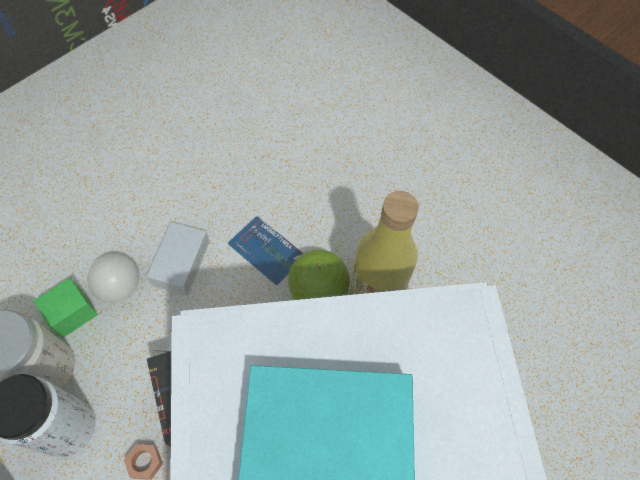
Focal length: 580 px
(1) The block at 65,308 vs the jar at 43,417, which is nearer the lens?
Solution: The jar.
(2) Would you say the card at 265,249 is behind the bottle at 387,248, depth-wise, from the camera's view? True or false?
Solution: True.
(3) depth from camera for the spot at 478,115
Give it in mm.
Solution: 823 millimetres.
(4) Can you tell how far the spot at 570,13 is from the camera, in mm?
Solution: 2022 millimetres.
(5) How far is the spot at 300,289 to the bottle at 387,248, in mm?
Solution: 149 millimetres.
